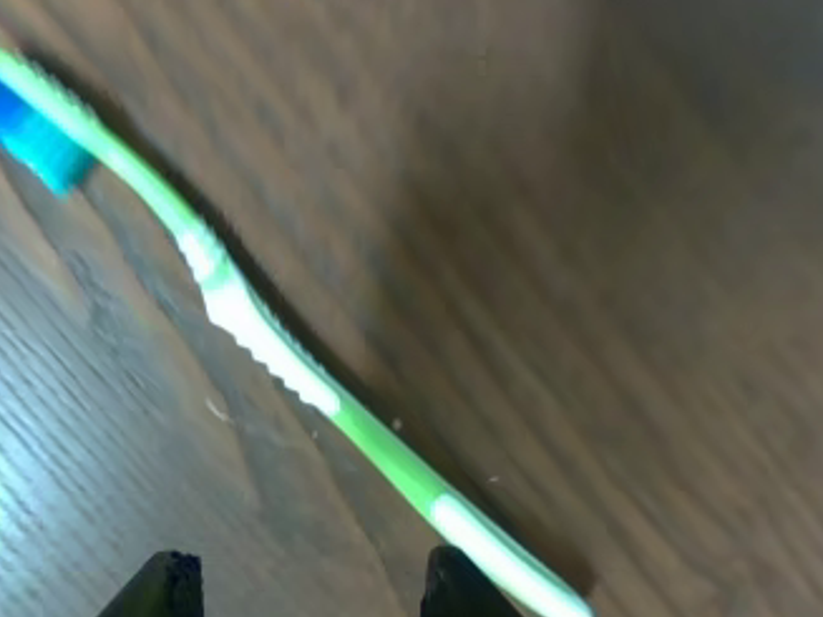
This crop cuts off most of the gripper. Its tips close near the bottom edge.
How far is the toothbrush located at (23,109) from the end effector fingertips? 12.3 cm in a straight line.
